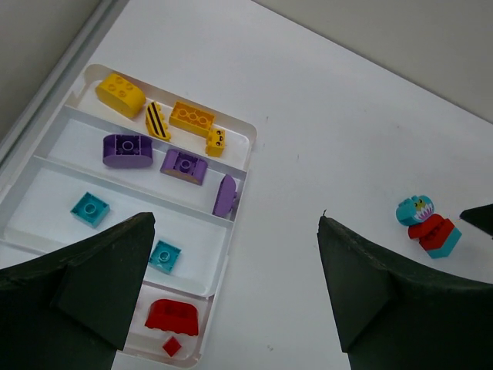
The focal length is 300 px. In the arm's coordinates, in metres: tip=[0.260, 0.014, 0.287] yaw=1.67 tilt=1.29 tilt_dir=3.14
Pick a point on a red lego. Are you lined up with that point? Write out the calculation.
Red lego: pixel (170, 315)
Spot straight below the gripper: (175, 276)
Offset right in the picture ≈ -0.004 m
Offset up in the picture ≈ -0.047 m
Picture right, in the arm's axes = (cos(yaw), sin(yaw)) = (cos(1.67), sin(1.67)) = (-0.099, 0.995)
Picture up, in the arm's axes = (-sin(yaw), cos(yaw)) = (-0.995, -0.099)
Move = offset right · picture right + offset up · picture up = -0.004 · (-0.099, 0.995) + (-0.047) · (-0.995, -0.099) = (0.047, 0.001) m
Target = tip + move = (0.260, 0.014) + (0.047, 0.001) = (0.307, 0.015) m
Length of the move = √(0.047² + 0.001²) = 0.047 m
Lined up (within 0.02 m)? 0.047 ≥ 0.02, so no
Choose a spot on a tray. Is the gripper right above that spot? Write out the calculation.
Tray: pixel (62, 167)
Spot straight below the gripper: (175, 276)
Offset right in the picture ≈ -0.152 m
Offset up in the picture ≈ 0.124 m
Picture right, in the arm's axes = (cos(yaw), sin(yaw)) = (cos(1.67), sin(1.67)) = (-0.099, 0.995)
Picture up, in the arm's axes = (-sin(yaw), cos(yaw)) = (-0.995, -0.099)
Move = offset right · picture right + offset up · picture up = -0.152 · (-0.099, 0.995) + 0.124 · (-0.995, -0.099) = (-0.108, -0.164) m
Target = tip + move = (0.260, 0.014) + (-0.108, -0.164) = (0.152, -0.150) m
Length of the move = √((-0.108)² + (-0.164)²) = 0.196 m
Lined up (within 0.02 m)? 0.196 ≥ 0.02, so no
